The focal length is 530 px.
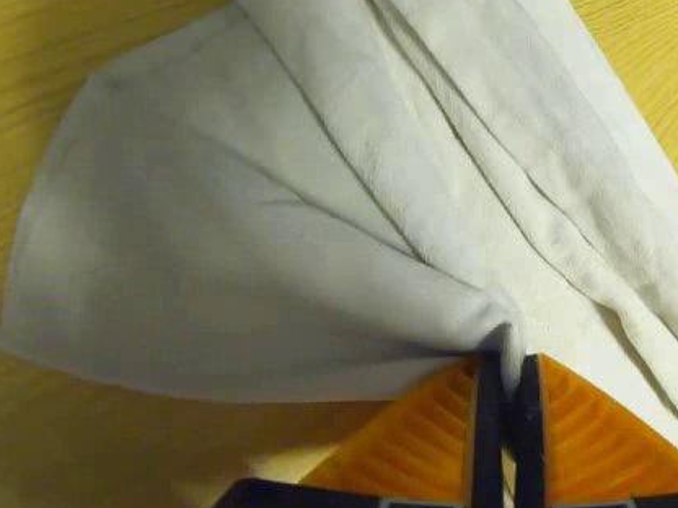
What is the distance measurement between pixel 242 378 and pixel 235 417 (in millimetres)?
14

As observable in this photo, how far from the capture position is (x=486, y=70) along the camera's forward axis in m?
0.16

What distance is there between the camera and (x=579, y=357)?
0.15 meters

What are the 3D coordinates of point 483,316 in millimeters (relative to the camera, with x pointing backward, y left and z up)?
(-142, -39, -21)

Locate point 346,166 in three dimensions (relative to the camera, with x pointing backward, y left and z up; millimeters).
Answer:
(-146, -2, 28)

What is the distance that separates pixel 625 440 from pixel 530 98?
128 mm

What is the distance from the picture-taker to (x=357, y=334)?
13.9cm

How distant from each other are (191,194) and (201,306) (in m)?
0.03

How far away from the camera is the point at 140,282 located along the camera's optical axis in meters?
0.13

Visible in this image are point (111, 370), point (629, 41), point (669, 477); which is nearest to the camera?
point (669, 477)

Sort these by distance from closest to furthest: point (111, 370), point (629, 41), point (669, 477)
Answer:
point (669, 477) → point (111, 370) → point (629, 41)

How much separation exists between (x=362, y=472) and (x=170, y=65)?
0.12 m

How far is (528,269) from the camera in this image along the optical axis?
0.523ft

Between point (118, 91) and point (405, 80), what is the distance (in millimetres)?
90

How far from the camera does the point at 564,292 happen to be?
0.529 feet

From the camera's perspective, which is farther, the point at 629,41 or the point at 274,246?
the point at 629,41

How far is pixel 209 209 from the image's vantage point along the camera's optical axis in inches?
5.30

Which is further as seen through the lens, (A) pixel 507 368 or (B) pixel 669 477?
(A) pixel 507 368

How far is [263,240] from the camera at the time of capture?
0.14 metres

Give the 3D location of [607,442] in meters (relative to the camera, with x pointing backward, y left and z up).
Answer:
(-0.094, -0.051, -0.048)

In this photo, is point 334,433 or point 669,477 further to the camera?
point 334,433

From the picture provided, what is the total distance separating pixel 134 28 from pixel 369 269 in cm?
10.4

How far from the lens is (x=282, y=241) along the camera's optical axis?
0.447 feet
